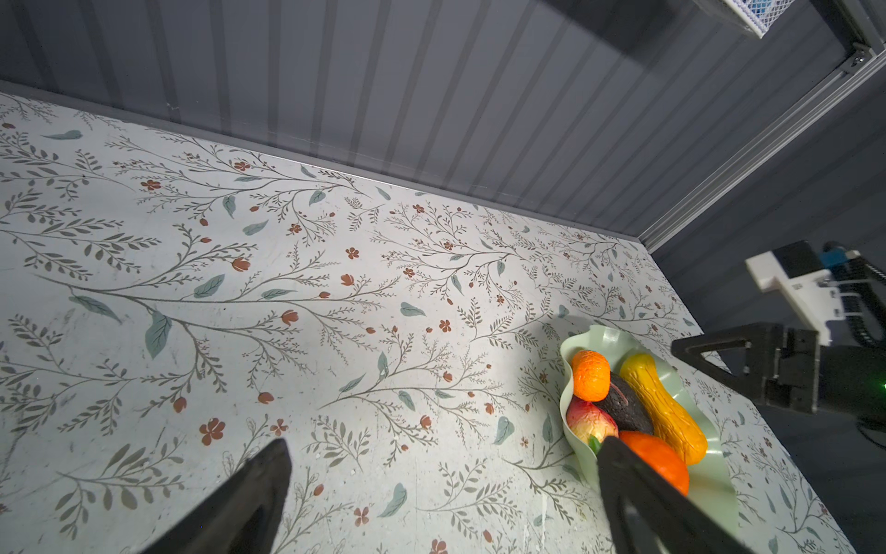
Shift needed to aim at the pale green fruit bowl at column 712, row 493, excluding any forward motion? Report lengths in metres. Roughly is fine. Right by 0.29 metres, down by 0.26 metres
The dark avocado, left of the hand or right of it? Right
How far do the arm's fingertips sit from the orange fruit at column 589, row 362? Report lengths in metres. Roughly is fine. 0.30 metres
How far away does the pale green fruit bowl sit from the point where this was shot? Report lengths in metres. Roughly is fine. 0.34 metres
Find the distance between the dark avocado and the camera. Report lengths in metres. Roughly is fine. 0.36 metres
